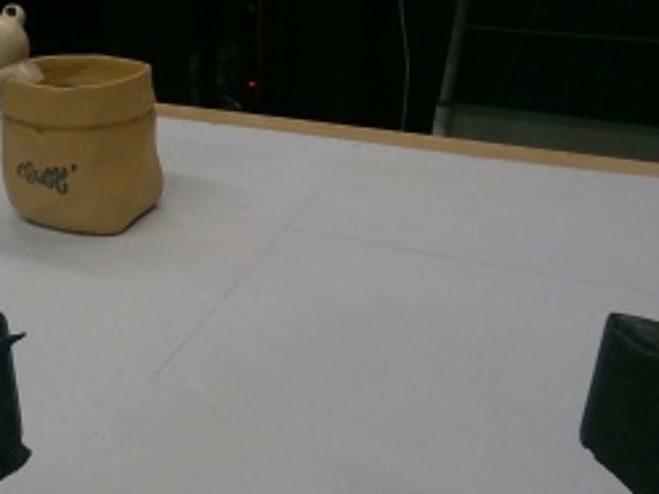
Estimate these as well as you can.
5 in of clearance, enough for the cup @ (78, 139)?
Yep

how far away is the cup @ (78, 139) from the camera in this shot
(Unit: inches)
Depth: 10.9 in.

